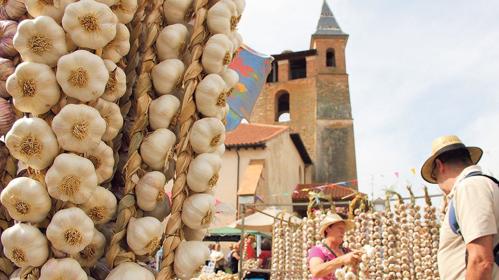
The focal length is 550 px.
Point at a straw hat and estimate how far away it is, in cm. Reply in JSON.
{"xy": [444, 148], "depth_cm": 276.9}
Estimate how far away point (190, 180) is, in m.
1.544
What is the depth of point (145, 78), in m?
1.569
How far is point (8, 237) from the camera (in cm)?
143.2
